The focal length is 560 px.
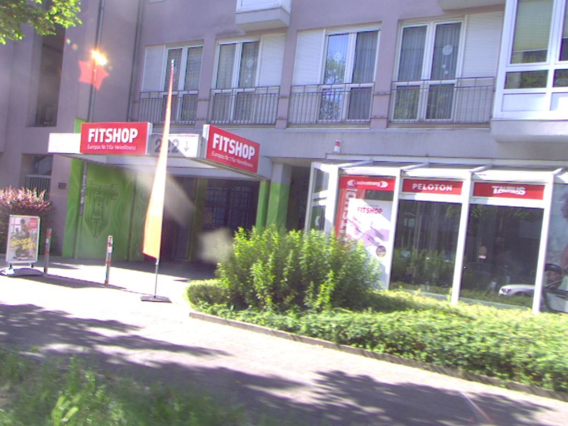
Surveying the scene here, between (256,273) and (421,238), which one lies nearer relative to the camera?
(256,273)

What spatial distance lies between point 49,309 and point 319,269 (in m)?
3.75

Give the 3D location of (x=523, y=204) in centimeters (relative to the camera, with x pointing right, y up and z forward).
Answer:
(413, 14, 972)

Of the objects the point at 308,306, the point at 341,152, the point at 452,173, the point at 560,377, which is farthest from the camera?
the point at 341,152

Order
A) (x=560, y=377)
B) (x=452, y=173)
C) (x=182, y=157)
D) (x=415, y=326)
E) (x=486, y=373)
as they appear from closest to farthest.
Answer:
(x=560, y=377) < (x=486, y=373) < (x=415, y=326) < (x=452, y=173) < (x=182, y=157)

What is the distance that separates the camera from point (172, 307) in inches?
351

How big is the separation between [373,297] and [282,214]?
701cm

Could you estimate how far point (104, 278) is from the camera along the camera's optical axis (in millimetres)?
12031

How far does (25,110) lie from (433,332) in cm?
1474

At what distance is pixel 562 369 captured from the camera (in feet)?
18.5

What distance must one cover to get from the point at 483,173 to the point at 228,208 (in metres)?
12.8

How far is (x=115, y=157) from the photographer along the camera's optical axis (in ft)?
44.1

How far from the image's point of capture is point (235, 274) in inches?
325

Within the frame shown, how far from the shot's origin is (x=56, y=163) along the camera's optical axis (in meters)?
15.9

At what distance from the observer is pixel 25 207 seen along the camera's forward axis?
15.1 m

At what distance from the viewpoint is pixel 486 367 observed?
5.99 meters

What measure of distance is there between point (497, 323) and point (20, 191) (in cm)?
1468

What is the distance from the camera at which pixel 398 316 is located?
6855mm

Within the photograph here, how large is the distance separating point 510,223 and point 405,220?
5485mm

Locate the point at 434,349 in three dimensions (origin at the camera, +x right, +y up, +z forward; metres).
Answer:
(1.70, -1.49, 6.24)

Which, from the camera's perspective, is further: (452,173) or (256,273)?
(452,173)

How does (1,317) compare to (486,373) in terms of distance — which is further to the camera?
(1,317)

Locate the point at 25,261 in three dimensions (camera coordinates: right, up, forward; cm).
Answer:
(-503, -92, 1093)
